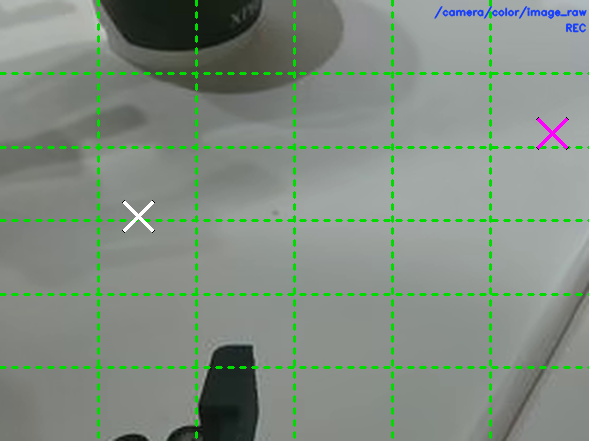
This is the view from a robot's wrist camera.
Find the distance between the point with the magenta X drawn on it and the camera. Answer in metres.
0.307 meters.
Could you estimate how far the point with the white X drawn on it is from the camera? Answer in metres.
0.274 meters.
